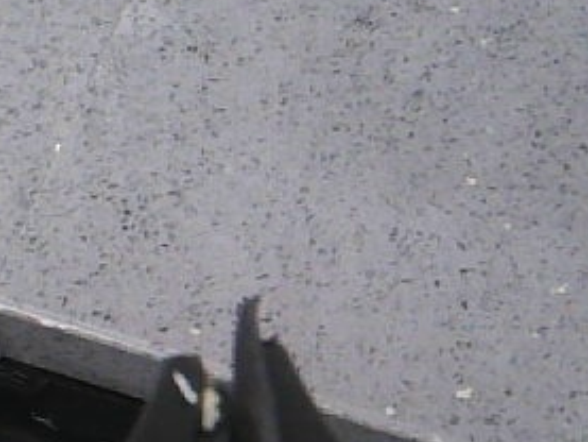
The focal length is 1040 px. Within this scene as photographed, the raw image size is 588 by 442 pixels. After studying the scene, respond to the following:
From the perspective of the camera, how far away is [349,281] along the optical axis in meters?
0.33

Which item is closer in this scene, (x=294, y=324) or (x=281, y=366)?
(x=281, y=366)

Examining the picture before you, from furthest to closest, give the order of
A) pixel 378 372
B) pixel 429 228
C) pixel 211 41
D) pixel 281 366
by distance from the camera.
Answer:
1. pixel 211 41
2. pixel 429 228
3. pixel 378 372
4. pixel 281 366

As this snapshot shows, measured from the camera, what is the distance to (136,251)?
1.055 feet

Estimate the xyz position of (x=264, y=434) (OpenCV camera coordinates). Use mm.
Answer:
(-3, 19, 94)

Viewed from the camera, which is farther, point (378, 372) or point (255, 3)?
point (255, 3)

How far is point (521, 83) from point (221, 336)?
14.3cm

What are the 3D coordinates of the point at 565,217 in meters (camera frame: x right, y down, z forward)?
(0.087, -0.001, 0.346)

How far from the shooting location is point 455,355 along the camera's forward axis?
318 millimetres

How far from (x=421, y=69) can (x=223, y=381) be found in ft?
0.92

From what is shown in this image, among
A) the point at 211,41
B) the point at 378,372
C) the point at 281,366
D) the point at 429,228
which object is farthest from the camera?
the point at 211,41

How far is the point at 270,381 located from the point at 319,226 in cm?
23.0

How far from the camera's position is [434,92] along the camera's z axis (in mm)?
365

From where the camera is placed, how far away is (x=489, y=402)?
0.31 m

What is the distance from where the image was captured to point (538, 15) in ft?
1.27

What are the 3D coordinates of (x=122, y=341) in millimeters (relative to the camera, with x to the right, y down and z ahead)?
(-51, 35, 307)

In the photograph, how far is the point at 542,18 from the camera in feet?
1.27

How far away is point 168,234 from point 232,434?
23.2 cm

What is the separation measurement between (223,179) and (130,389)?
0.237 ft

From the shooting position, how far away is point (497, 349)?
1.053ft

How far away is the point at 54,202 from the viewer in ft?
1.07

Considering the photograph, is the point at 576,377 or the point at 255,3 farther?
the point at 255,3

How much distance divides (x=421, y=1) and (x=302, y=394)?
30.3 centimetres
